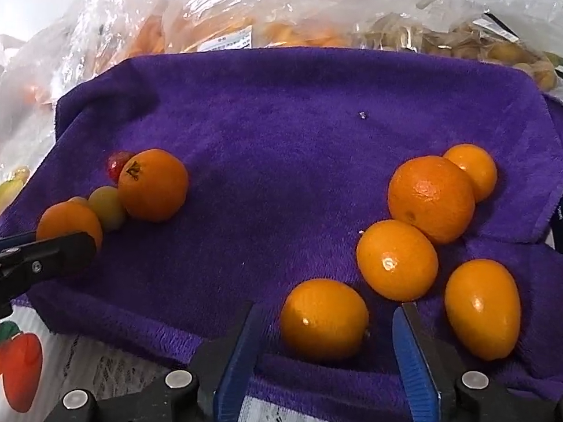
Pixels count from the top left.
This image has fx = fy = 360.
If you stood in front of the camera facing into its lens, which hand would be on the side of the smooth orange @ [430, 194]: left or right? Left.
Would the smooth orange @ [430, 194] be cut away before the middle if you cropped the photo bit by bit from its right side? Yes.
